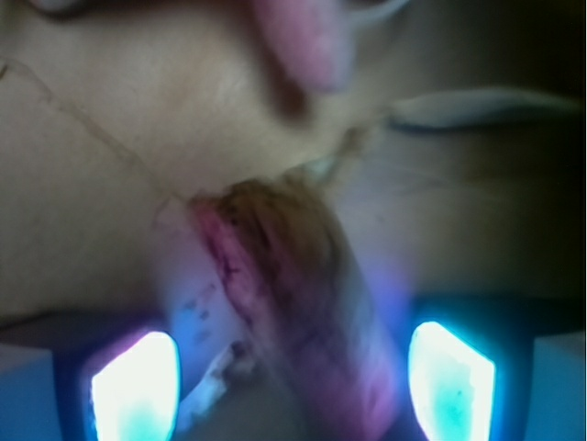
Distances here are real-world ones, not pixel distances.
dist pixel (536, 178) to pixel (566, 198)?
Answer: 0.9 centimetres.
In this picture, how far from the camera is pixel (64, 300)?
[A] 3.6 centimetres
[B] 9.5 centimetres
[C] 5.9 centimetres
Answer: C
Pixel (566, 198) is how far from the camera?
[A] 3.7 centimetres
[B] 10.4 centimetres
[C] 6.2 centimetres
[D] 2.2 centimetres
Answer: C
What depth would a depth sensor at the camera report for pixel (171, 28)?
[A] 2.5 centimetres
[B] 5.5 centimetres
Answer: B
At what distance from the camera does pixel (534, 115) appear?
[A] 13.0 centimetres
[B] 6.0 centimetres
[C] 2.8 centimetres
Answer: B
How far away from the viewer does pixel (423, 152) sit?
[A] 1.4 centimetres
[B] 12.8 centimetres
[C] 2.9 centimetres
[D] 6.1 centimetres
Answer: D
